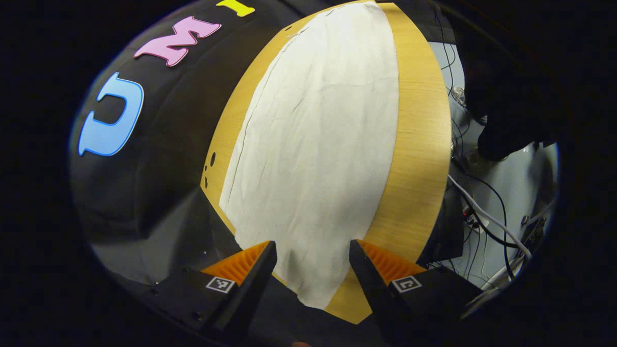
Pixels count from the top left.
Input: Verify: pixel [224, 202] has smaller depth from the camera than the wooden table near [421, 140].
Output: No.
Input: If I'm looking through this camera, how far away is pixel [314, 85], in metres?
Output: About 0.227 metres.
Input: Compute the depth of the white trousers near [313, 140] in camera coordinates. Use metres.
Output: About 0.207 metres.
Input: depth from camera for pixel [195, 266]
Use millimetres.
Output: About 418 millimetres.
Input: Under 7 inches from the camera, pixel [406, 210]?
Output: Yes.
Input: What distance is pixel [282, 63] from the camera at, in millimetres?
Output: About 333 millimetres.
